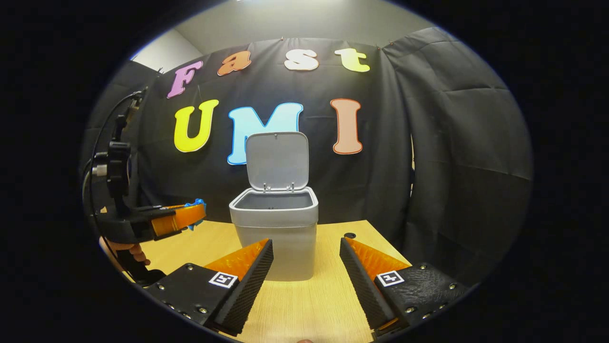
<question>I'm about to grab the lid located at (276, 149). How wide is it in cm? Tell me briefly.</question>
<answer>I'd say 18.8 centimeters.</answer>
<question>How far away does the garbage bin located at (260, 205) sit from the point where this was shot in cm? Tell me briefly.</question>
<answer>46.6 centimeters.</answer>
